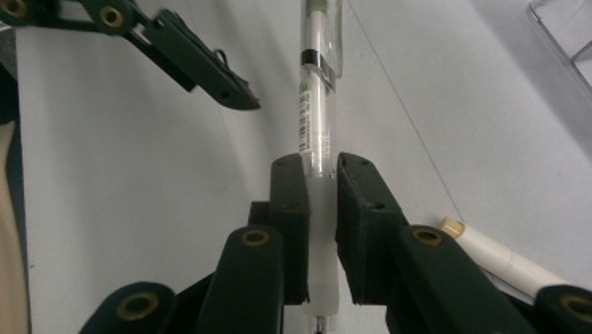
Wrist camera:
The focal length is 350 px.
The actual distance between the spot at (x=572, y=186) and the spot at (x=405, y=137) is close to 79 millimeters.
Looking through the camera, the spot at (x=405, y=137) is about 176 millimeters away.
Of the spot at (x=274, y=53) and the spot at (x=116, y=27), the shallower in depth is the spot at (x=116, y=27).
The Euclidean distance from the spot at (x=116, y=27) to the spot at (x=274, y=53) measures 107 millimeters.
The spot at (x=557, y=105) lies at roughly 178 millimeters from the camera.
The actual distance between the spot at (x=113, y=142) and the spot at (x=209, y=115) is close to 52 millimeters.
